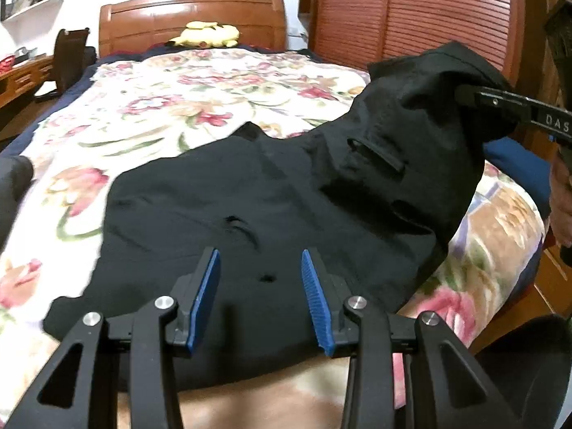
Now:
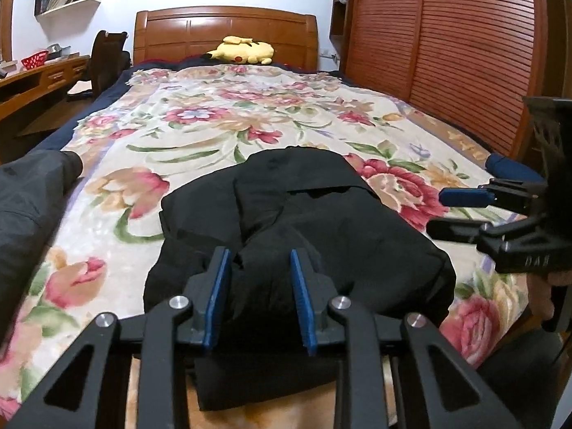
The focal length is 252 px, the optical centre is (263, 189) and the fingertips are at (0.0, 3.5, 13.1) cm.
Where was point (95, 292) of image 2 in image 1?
[32, 292]
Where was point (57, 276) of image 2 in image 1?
[5, 279]
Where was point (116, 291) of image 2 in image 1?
[49, 290]
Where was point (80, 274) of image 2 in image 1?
[21, 275]
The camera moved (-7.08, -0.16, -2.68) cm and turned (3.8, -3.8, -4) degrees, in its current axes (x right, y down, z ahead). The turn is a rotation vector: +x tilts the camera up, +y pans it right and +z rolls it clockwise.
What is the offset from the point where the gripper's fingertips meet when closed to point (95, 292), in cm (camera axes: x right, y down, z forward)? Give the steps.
In image 1: (32, 292)
Lens distortion: too large to triangulate
Depth by eye ≈ 20.0 cm
Right of the camera ≈ -17.2 cm
Down from the camera ≈ 10.6 cm
Offset = (right, down, depth) - fingertips = (-17.2, 10.6, 20.0) - (0.0, 3.5, 13.1) = (-17.2, 7.1, 6.9) cm
Is that point where the fingertips would close? no
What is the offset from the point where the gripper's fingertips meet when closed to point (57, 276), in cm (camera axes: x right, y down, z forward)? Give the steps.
In image 1: (5, 279)
Lens distortion: too large to triangulate
Depth by eye ≈ 20.4 cm
Right of the camera ≈ -23.7 cm
Down from the camera ≈ 10.0 cm
Offset = (right, down, depth) - fingertips = (-23.7, 10.0, 20.4) - (0.0, 3.5, 13.1) = (-23.7, 6.5, 7.3) cm
Is that point where the fingertips would close? no
